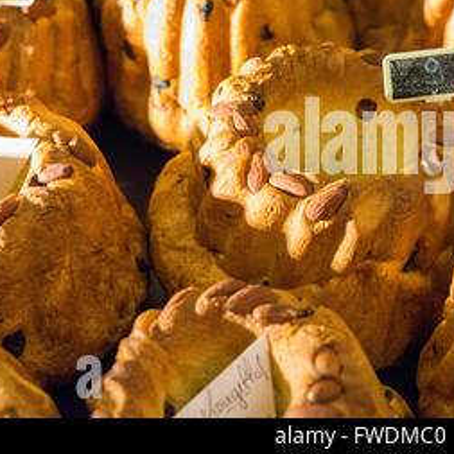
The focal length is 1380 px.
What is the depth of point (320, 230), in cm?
74.5
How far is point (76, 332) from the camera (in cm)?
77.9
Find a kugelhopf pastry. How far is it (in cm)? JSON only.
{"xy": [322, 203], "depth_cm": 74.0}
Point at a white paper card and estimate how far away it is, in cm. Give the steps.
Pixel: (237, 388)
Opposite edges: (174, 417), (270, 366)
Apparent size = √((270 − 174)² + (417 − 366)²) = 109 px
Actual size ≈ 5.2 cm
Depth = focal length × actual size ÷ apparent size = 1380 × 5.2 ÷ 109 = 65.8 cm
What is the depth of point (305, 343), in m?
0.668
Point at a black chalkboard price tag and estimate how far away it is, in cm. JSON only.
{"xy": [436, 74], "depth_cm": 79.4}
